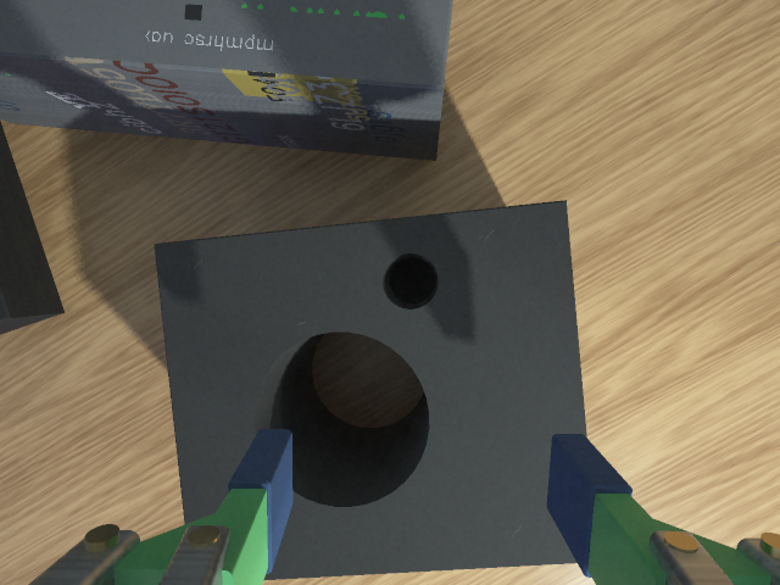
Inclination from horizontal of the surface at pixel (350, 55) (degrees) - 0 deg
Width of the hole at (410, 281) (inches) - 0.6 in
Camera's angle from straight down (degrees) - 4 deg
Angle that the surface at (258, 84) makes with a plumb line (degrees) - 0 deg
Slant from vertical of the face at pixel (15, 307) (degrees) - 0 deg
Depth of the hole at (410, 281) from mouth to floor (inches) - 1.2 in
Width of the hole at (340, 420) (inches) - 2.1 in
